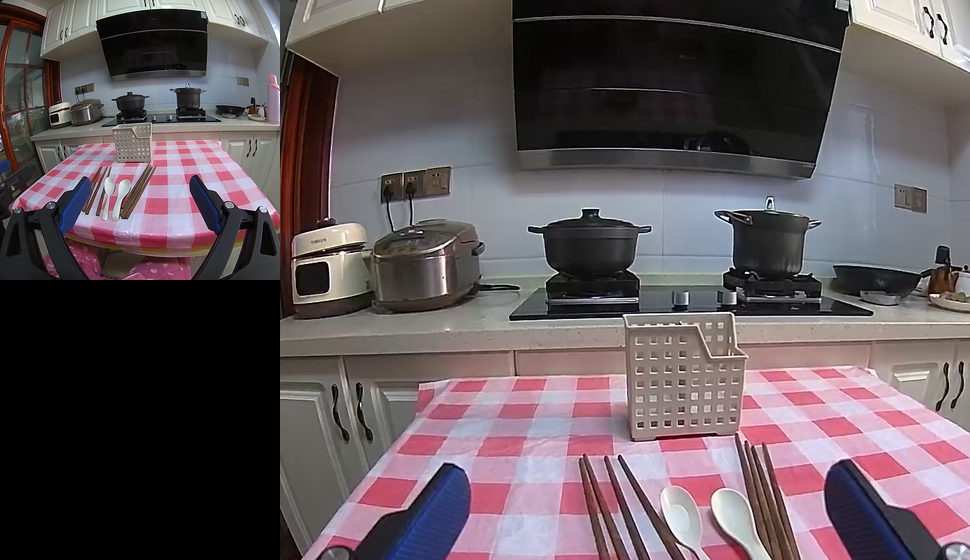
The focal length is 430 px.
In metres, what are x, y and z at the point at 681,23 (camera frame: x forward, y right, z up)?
(0.983, 0.136, 0.683)

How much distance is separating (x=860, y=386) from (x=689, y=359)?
39.8 centimetres

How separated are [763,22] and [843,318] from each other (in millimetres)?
808

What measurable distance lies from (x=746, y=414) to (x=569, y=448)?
261 millimetres

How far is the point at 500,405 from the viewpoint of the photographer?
63.1 cm

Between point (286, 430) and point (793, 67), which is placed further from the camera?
point (793, 67)

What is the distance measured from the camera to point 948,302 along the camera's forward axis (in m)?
0.977

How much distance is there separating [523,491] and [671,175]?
1113mm

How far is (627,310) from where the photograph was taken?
891 mm

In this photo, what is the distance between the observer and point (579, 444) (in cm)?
49.8

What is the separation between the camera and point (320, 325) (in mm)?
855

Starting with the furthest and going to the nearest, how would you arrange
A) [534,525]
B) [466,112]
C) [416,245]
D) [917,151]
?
[917,151]
[466,112]
[416,245]
[534,525]

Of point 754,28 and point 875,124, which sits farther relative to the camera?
point 875,124

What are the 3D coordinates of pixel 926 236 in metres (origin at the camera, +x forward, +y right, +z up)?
(1.411, 1.192, 0.222)

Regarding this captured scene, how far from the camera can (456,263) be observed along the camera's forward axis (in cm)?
100.2

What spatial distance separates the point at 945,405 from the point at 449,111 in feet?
5.563

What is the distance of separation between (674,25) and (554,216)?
2.210 ft

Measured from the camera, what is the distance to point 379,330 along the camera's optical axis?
2.517ft

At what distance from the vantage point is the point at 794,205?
1370mm

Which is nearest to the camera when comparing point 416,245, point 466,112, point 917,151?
point 416,245

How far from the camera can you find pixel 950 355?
0.839m

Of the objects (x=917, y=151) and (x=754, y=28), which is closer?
(x=754, y=28)

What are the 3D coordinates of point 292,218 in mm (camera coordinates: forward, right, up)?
(1137, -1133, 262)
